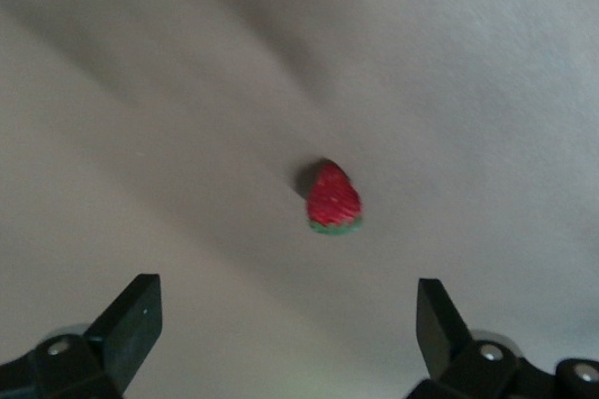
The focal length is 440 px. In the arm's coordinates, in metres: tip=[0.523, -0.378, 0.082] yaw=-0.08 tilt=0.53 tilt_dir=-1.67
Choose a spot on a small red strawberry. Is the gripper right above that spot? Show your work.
Small red strawberry: pixel (334, 210)
Spot straight below the gripper: (298, 155)
Error right in the image ≈ 0.019 m
Error up in the image ≈ -0.018 m
Image right, in the arm's axes = (cos(yaw), sin(yaw)) = (cos(-0.08), sin(-0.08)) = (0.997, -0.080)
Image up, in the arm's axes = (-sin(yaw), cos(yaw)) = (0.080, 0.997)
Move = error right * image right + error up * image up = 0.019 * (0.997, -0.080) + (-0.018) * (0.080, 0.997) = (0.018, -0.019) m
Target = tip + move = (0.523, -0.378) + (0.018, -0.019) = (0.541, -0.397) m
Distance to move = sqrt(0.018^2 + (-0.019)^2) = 0.026 m
Lined up (within 0.02 m)? 0.026 >= 0.02, so no
